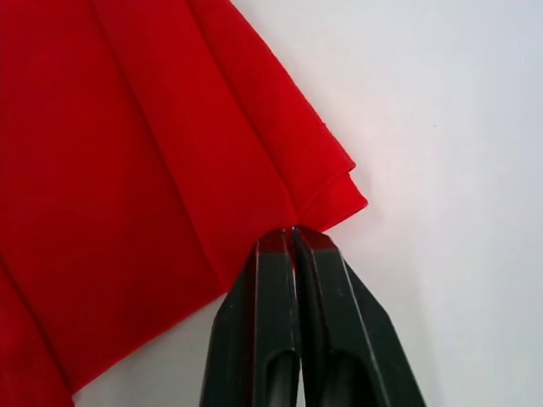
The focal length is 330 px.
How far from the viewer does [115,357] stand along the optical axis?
0.10 meters

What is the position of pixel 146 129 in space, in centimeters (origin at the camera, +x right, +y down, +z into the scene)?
(-4.5, -2.6, 11.9)

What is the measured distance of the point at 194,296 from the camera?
0.10m

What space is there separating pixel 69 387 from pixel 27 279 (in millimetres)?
36

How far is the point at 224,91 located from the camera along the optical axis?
0.12 metres

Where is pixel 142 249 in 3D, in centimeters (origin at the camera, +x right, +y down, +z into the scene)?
(-4.1, 1.6, 10.6)

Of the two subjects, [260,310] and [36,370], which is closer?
[260,310]

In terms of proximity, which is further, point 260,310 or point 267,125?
point 267,125

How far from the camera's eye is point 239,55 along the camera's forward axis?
0.12 metres

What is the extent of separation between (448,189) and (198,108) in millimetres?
90

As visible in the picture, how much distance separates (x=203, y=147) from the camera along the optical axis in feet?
0.37

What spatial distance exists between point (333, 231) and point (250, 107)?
5.1cm

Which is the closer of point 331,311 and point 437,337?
point 331,311

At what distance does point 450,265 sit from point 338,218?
3.9cm

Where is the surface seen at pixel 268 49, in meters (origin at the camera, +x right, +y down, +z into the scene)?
(-0.001, -0.056, 0.121)

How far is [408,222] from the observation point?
0.353 ft

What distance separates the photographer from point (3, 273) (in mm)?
106

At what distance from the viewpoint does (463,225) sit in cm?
10.7

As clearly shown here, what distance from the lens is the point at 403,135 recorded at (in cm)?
11.5

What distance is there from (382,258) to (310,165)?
0.04m

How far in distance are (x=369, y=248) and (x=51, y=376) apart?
0.341 ft
